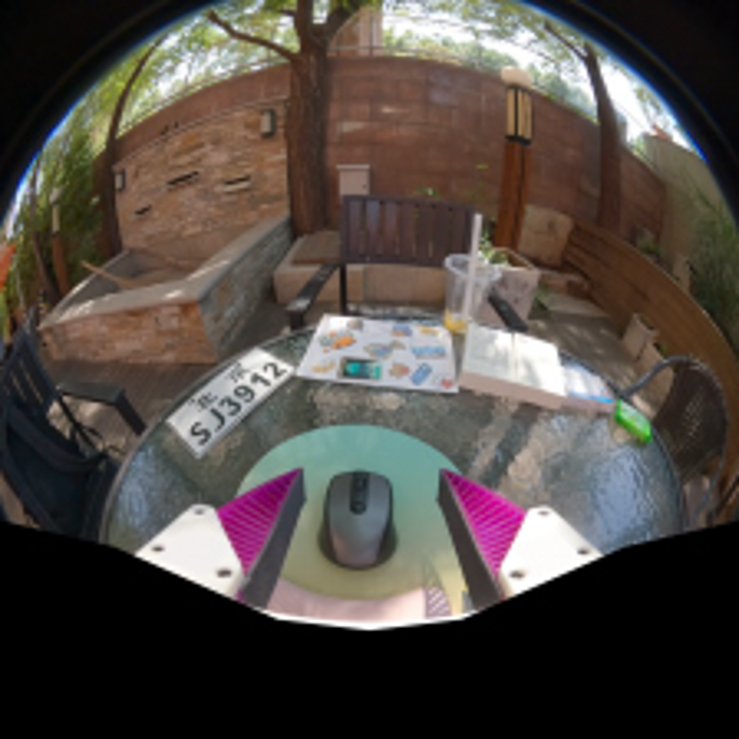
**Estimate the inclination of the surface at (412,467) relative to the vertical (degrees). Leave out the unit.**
89

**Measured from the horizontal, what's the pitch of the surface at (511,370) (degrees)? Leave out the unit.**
1

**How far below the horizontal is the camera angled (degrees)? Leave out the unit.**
41

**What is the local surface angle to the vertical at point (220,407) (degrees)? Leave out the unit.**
90

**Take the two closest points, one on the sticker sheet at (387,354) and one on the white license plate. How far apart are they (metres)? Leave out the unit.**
0.009

